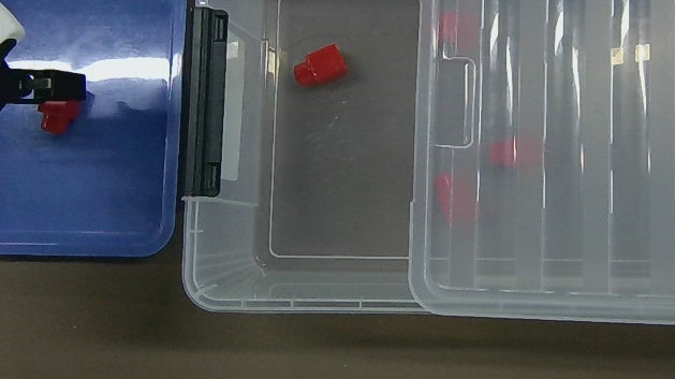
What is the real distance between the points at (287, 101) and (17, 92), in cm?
27.6
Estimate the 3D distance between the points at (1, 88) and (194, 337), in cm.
34.1
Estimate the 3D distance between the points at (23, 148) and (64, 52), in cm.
12.1
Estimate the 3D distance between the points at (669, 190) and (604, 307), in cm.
12.2
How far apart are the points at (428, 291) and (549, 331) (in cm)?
23.9
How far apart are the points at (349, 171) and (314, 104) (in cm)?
8.7
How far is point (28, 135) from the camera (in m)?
0.85
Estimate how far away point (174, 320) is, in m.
0.84
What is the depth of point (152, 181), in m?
0.84
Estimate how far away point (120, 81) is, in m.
0.85
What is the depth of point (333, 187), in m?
0.85
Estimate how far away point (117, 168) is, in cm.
84.3
